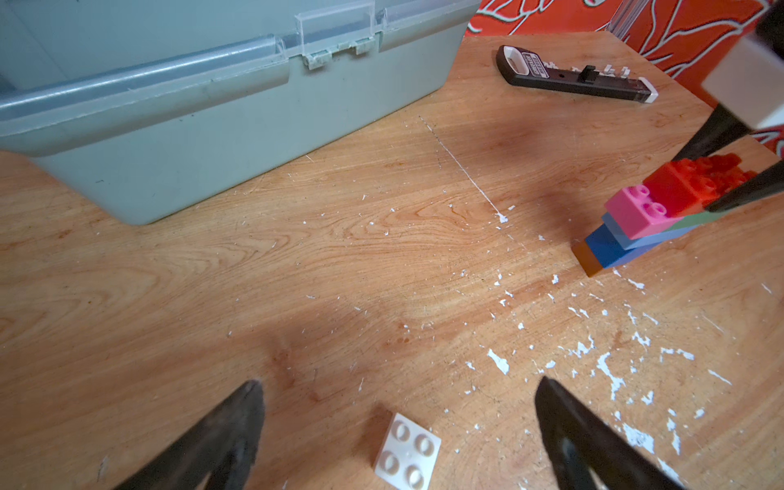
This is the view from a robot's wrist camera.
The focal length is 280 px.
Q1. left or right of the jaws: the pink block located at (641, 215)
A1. Right

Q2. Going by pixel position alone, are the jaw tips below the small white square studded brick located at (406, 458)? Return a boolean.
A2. False

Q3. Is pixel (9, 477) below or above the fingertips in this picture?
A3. Below

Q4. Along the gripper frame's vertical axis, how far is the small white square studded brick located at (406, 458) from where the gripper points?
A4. Down 9.7 cm

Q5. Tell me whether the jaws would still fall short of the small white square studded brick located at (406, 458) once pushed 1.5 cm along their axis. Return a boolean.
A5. True

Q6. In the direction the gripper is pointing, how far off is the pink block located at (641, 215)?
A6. About 12.1 cm

